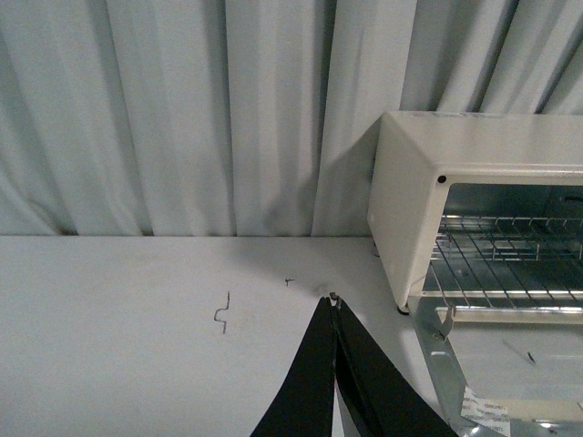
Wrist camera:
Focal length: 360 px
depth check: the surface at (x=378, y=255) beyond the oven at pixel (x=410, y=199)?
yes
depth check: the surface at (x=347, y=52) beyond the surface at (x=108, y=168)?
no
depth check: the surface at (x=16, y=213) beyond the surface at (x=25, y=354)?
yes
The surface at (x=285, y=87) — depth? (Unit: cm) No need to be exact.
45 centimetres
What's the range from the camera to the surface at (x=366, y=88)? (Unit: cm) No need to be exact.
45 centimetres
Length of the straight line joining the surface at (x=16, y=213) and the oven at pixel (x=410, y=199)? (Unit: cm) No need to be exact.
57 centimetres
